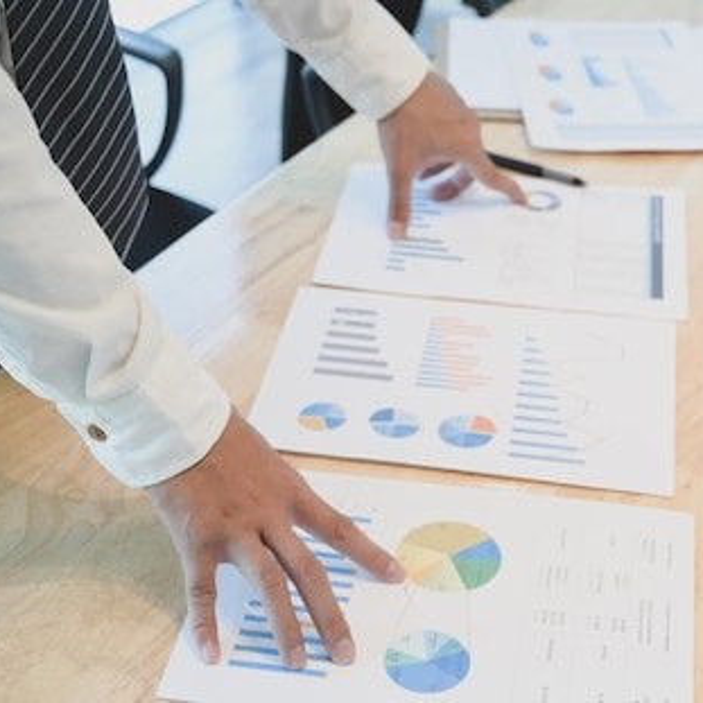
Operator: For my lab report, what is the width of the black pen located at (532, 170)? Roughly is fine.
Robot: Close to 1 cm.
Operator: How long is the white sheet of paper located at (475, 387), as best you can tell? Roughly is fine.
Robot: Maybe 29 cm.
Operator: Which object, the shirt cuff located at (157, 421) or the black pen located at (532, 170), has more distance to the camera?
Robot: The black pen lies farther out.
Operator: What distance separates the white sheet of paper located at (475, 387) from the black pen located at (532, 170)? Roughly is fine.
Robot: I get 30 cm.
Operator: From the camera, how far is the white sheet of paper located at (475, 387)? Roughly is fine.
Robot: I'd say 115 cm.
